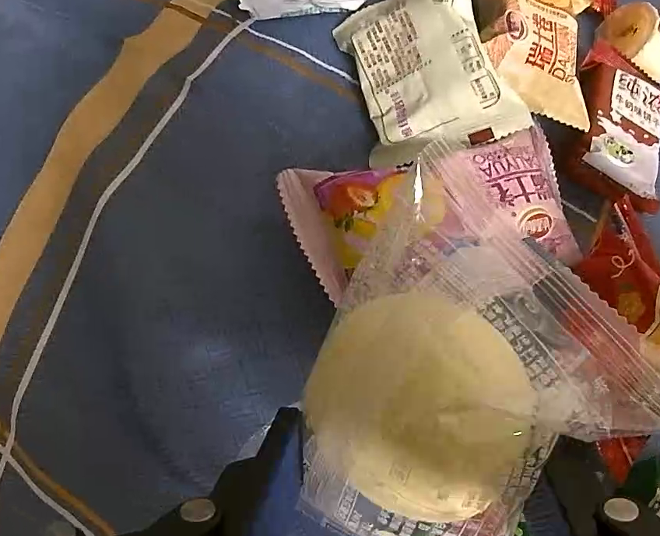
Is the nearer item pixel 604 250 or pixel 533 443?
pixel 533 443

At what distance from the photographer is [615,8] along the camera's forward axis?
22.0 cm

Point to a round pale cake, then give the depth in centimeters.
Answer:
[430,409], 9.4 centimeters

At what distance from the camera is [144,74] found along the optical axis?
0.194 metres

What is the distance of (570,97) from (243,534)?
194 millimetres

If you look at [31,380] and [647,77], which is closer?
[31,380]

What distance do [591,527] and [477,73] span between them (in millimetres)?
150

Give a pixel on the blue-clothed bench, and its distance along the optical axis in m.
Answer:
[17,230], 0.173 m

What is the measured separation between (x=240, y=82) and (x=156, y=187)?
0.057m

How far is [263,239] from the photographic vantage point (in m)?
0.176

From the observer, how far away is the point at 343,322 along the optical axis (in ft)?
0.365

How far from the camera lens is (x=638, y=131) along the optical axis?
0.176 m

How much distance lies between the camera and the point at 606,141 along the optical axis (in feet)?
0.563

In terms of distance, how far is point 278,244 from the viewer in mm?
175

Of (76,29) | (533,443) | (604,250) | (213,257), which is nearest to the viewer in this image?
(533,443)

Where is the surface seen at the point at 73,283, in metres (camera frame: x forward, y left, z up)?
(0.168, 0.101, -0.005)

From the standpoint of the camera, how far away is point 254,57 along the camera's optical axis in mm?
199

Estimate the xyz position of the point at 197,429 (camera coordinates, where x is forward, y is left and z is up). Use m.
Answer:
(0.156, 0.048, -0.055)

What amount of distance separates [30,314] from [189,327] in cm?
7.0
